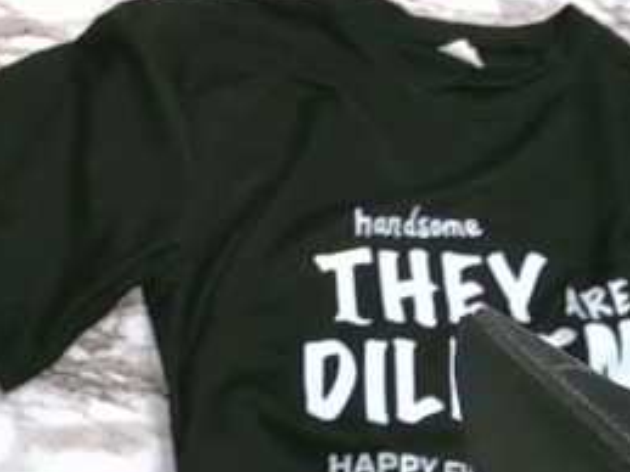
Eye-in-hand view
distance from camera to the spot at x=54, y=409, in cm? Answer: 44.1 cm.
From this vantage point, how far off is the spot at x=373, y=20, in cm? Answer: 62.4 cm.
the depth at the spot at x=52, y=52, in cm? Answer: 52.5 cm.
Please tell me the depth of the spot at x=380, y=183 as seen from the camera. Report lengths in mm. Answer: 569 mm.
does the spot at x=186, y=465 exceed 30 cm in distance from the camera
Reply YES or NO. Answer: YES.
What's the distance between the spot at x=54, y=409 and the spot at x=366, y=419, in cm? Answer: 15.7 cm.
